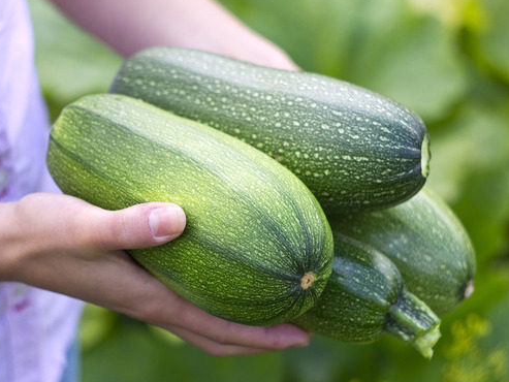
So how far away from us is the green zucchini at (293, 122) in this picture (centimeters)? 53.2 cm
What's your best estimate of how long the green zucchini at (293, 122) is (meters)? 0.175 m
